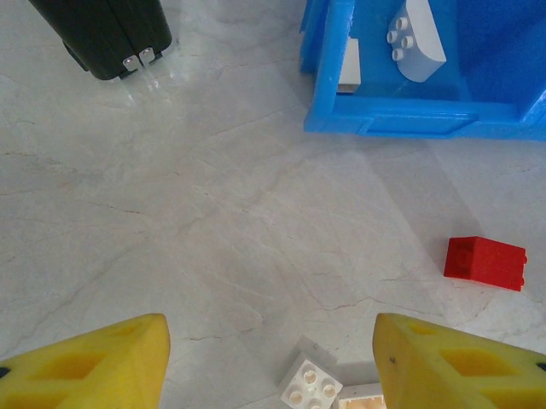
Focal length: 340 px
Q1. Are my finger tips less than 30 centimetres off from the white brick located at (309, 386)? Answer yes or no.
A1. Yes

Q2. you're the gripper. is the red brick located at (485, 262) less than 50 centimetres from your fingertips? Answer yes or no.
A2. Yes

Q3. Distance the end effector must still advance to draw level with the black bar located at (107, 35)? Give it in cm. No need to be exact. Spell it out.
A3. Sixteen centimetres

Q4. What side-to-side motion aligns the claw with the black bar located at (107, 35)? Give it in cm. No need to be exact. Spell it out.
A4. Ten centimetres to the left

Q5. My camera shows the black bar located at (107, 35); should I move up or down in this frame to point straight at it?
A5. Up

